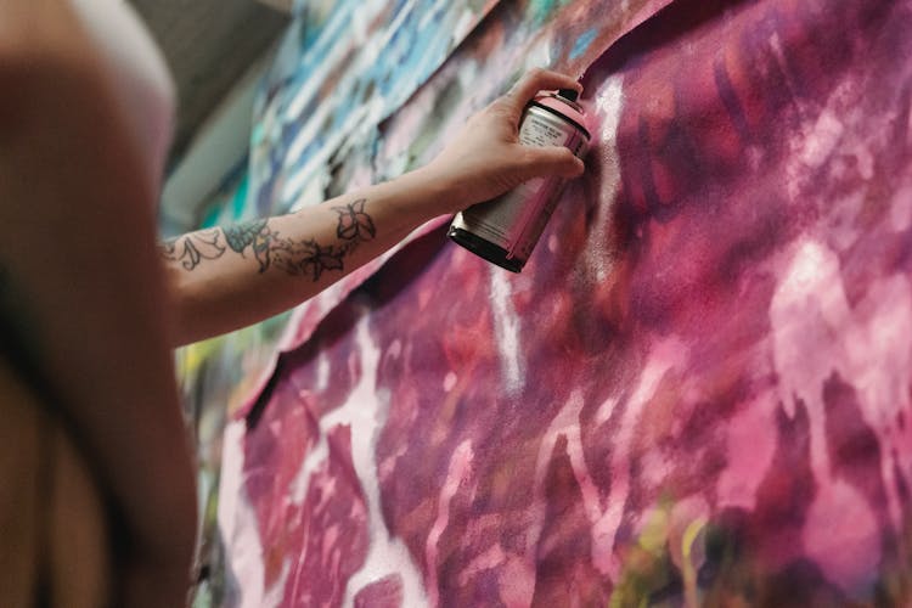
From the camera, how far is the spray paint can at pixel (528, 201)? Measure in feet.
4.3
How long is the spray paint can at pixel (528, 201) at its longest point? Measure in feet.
0.6
